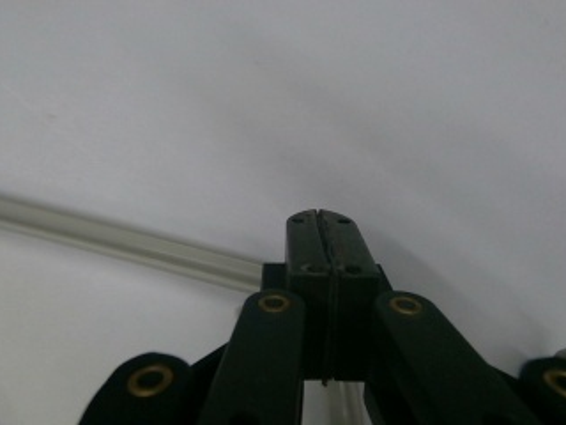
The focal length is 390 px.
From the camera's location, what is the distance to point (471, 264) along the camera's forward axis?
0.450 ft

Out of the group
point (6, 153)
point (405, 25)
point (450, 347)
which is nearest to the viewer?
point (450, 347)

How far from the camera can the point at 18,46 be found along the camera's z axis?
16.9cm

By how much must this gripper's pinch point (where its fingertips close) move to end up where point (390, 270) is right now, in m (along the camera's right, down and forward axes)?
(0.030, 0.014, 0.024)

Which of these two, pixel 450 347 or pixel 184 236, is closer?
pixel 450 347

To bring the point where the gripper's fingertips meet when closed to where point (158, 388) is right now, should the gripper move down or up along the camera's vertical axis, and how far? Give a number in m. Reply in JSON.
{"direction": "down", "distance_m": 0.020}

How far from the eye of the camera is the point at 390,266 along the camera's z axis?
13.7 centimetres

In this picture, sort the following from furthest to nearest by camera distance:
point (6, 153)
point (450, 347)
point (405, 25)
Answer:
point (405, 25) → point (6, 153) → point (450, 347)

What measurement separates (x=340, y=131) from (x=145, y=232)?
0.085 meters

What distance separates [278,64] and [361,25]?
0.043 m

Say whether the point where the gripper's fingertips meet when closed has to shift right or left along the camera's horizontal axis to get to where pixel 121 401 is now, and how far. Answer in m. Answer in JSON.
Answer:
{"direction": "left", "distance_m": 0.031}

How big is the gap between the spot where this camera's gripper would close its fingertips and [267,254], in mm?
30

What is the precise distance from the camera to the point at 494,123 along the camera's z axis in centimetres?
15.6

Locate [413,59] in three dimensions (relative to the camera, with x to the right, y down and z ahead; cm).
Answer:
(5.6, -6.6, 16.7)

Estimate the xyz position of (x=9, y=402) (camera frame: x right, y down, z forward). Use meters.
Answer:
(-0.089, 0.062, 0.123)

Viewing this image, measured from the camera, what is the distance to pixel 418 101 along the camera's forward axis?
160 mm

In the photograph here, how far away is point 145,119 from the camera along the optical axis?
6.18 inches

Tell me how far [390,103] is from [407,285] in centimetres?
7.5

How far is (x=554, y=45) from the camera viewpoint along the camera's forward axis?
0.169 m

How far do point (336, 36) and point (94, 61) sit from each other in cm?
10.7

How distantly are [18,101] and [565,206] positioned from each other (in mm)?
223

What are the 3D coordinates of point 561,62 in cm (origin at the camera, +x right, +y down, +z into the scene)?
(12.0, -6.5, 16.6)

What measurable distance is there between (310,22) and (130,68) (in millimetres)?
83

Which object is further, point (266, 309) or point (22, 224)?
point (22, 224)

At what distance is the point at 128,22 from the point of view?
0.174 metres

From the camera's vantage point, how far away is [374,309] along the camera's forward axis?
0.077 metres

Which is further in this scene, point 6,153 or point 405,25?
point 405,25
